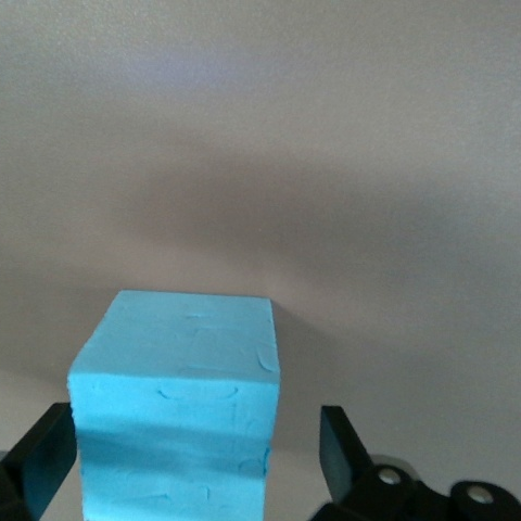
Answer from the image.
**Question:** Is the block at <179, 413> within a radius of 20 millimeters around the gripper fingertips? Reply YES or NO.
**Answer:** NO

